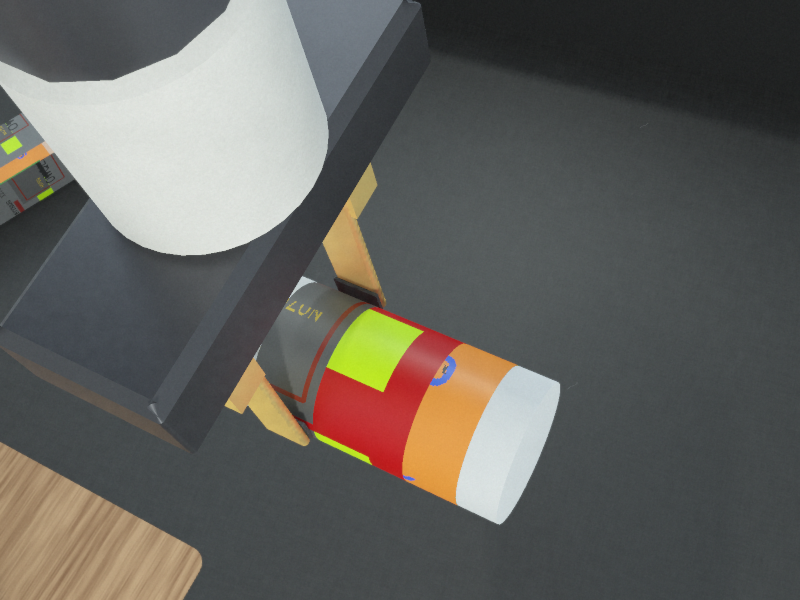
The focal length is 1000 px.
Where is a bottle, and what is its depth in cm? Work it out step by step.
Location: (409, 398)
Edges: (370, 463), (432, 330)
Size in the image = √((432 − 370)² + (463 − 330)²) = 147 px
True size ≈ 5.1 cm
Distance from the camera = focal length × true size / size in the image = 1000 × 5.1 / 147 = 34.7 cm
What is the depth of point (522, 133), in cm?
70.5
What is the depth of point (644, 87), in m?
0.719
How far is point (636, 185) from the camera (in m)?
0.683
